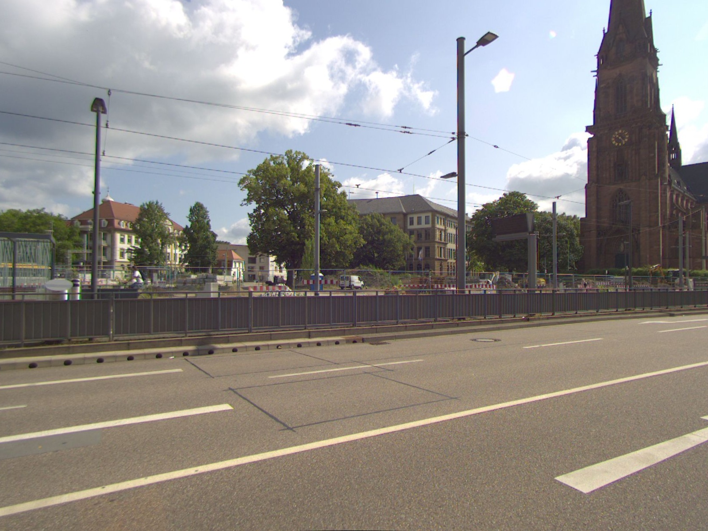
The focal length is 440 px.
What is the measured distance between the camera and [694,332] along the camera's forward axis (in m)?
11.3

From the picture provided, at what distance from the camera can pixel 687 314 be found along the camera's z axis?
1715cm

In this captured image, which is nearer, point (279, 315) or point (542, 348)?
point (542, 348)

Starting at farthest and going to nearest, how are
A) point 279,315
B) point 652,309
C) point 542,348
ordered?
point 652,309 → point 279,315 → point 542,348

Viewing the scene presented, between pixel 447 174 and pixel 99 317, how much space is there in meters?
10.7

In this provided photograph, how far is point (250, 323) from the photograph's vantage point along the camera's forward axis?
1018 cm

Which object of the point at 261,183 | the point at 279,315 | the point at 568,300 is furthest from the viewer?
the point at 261,183

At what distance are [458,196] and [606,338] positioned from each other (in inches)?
230

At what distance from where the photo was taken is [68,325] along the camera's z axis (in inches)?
328

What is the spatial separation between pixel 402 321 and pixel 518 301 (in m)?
5.20

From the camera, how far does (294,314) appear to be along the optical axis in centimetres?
1077

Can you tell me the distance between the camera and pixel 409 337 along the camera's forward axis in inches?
444

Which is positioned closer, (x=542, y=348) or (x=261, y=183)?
(x=542, y=348)

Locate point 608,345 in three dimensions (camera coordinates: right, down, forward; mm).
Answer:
(5347, 1620, 9131)

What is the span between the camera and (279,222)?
64476 millimetres

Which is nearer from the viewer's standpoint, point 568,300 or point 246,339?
point 246,339

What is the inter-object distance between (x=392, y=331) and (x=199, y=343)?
490 centimetres

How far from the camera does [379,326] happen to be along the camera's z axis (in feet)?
39.0

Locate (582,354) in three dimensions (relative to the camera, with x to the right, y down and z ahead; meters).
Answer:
(4.24, 1.58, 8.06)

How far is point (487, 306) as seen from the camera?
14.3m

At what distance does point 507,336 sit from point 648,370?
4.63m

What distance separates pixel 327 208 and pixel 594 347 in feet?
233

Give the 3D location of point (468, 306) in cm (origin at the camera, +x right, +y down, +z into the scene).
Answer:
(366, 125, 1385)
